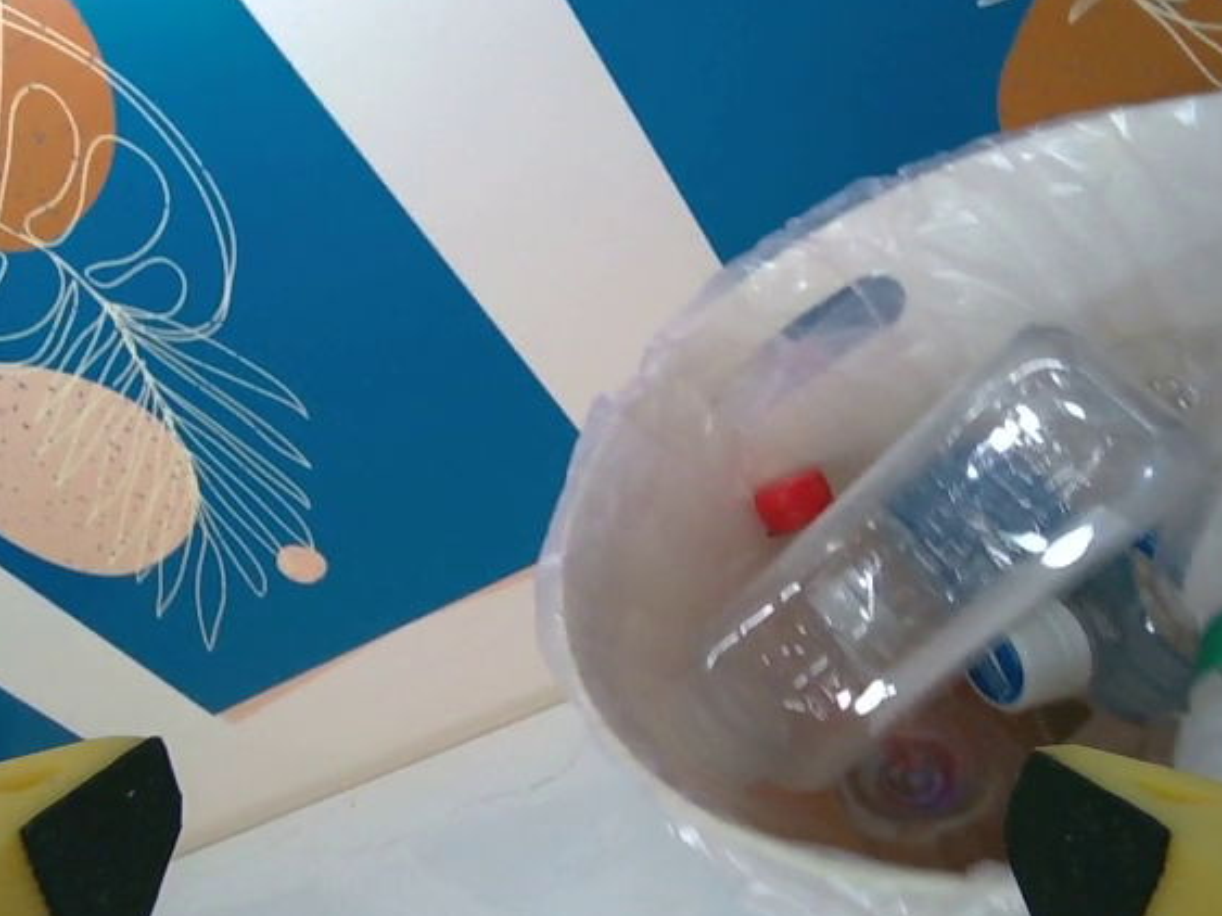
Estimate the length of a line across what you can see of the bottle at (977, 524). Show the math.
True size: about 15.0 cm
Endpoints: (708, 755), (1138, 388)
Size in pixels = sqrt((1138 - 708)^2 + (755 - 388)^2) = 565 px
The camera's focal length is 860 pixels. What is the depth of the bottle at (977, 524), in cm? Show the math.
Depth = focal length * true size / size in pixels = 860 * 15.0 / 565 = 22.8 cm
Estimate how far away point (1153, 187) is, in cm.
28.3
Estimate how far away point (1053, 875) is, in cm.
8.7
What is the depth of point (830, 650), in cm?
23.6
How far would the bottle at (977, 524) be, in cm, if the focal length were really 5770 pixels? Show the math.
Depth = focal length * true size / size in pixels = 5770 * 15.0 / 565 = 153.2 cm
